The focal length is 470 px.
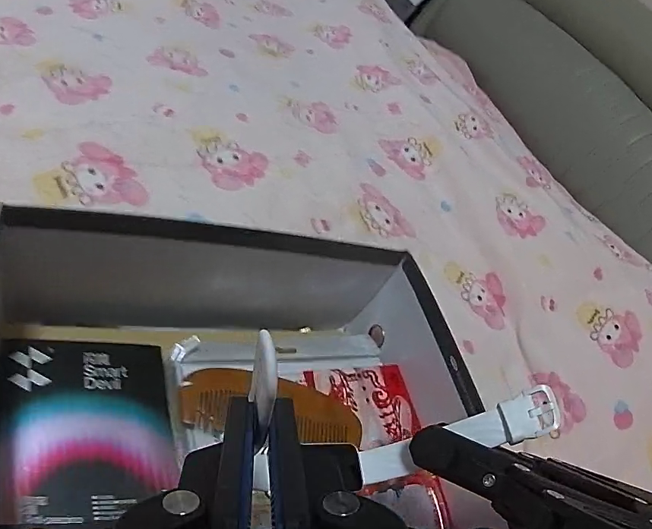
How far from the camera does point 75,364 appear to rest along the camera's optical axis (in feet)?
0.787

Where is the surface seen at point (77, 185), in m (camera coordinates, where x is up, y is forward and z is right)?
(0.072, 0.360, -0.212)

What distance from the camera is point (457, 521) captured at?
0.938 feet

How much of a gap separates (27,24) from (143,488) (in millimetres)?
595

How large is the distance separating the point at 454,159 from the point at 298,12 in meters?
0.493

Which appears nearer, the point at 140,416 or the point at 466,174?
the point at 140,416

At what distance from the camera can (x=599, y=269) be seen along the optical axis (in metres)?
0.577

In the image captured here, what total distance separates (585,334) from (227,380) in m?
0.454

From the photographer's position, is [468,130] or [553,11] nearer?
[468,130]

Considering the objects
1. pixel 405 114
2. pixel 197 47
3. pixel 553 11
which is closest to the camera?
pixel 197 47

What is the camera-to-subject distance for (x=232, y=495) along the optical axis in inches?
3.17

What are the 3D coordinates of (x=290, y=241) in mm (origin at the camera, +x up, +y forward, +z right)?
(15, 316, -24)

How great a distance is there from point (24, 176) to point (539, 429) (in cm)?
40.5

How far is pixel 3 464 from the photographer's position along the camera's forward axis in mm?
183

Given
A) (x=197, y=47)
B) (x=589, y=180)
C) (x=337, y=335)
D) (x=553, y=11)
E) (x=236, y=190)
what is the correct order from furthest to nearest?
(x=553, y=11), (x=589, y=180), (x=197, y=47), (x=236, y=190), (x=337, y=335)

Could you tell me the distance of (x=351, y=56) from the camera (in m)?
0.816

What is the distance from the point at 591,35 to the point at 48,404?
1.242 metres

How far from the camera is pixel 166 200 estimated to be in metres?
0.408

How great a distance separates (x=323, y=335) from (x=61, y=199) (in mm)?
248

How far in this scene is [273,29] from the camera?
2.653 ft

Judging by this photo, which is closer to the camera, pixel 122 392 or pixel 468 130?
pixel 122 392

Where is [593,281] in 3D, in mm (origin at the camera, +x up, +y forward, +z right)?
(-18, 564, 368)

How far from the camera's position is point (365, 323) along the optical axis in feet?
1.353
